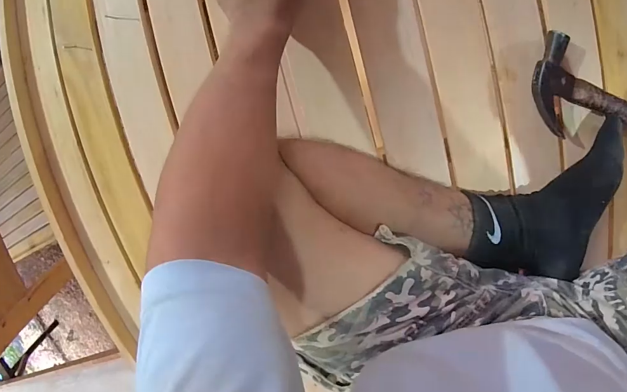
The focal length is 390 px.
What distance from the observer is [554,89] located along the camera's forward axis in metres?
0.376

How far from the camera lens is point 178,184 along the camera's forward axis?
24.7 centimetres

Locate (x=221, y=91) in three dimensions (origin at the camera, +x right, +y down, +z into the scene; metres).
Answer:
(-0.073, -0.081, 0.290)

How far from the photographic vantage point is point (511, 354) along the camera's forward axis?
27.6cm

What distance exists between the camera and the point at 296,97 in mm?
446

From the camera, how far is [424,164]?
1.482 ft

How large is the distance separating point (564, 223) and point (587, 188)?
0.175 feet

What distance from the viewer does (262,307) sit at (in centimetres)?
22.2

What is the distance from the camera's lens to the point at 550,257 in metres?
0.394

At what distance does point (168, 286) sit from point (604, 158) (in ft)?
1.524

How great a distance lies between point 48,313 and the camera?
6.840 feet

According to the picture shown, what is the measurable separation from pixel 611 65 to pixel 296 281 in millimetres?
471

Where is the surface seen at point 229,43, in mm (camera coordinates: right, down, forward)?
(-80, -134, 324)

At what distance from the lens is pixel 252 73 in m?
0.308

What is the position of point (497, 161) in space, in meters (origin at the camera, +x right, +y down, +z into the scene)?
(0.222, -0.047, 0.440)
